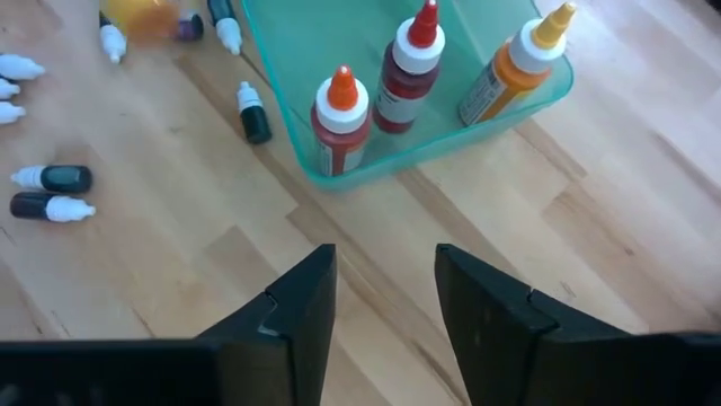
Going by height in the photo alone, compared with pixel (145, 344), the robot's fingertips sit higher.
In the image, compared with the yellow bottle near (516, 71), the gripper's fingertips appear lower.
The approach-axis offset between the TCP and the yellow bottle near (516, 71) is 13.7 centimetres.
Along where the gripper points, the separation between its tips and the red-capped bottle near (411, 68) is 12.2 centimetres.
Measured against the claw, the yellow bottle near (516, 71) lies right.
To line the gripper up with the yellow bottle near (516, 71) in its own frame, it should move 8.4 centimetres to the right and 5.2 centimetres up.
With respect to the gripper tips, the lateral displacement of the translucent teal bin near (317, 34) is 4.6 centimetres to the left.
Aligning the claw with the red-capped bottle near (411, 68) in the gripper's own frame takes 1.9 centimetres to the right and 5.3 centimetres up.
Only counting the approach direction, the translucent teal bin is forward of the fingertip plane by 23.7 centimetres.
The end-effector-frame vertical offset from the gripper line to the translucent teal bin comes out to 7.9 centimetres up.
